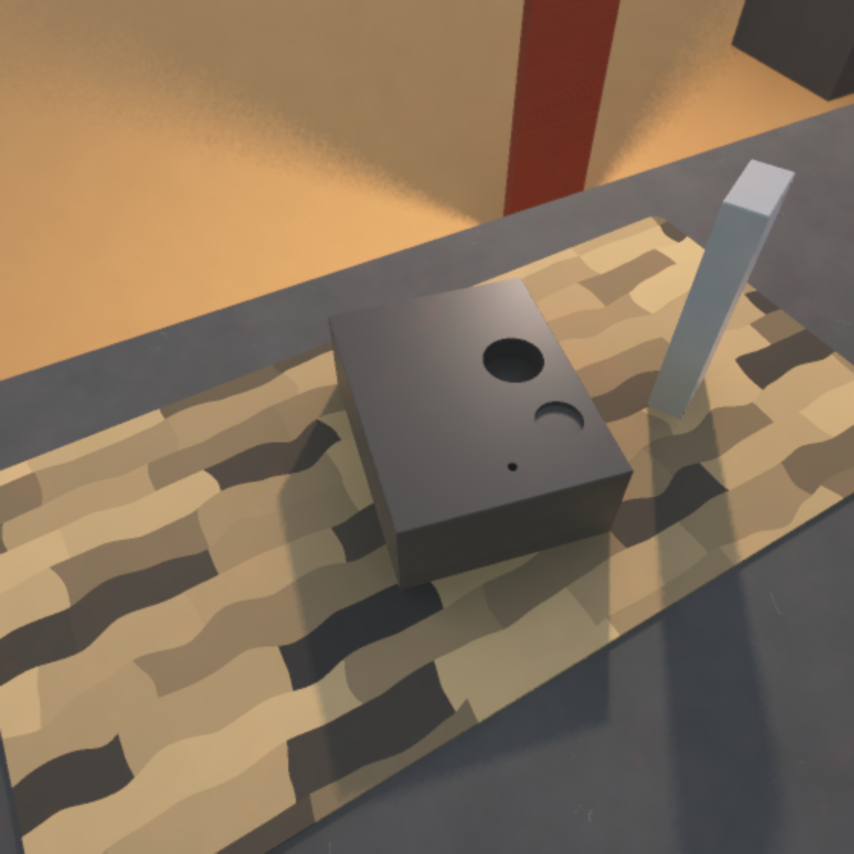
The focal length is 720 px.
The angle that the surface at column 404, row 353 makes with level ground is 0°.
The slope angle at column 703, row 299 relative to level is 90°.
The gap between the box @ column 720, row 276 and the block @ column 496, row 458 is 68 millimetres.
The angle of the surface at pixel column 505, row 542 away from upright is 0°.
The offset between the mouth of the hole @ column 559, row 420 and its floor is 4 millimetres.
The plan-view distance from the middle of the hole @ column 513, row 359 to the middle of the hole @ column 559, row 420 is 51 millimetres.
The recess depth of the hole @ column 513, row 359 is 17 millimetres.
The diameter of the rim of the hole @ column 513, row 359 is 37 millimetres.
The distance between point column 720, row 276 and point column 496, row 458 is 159 millimetres.
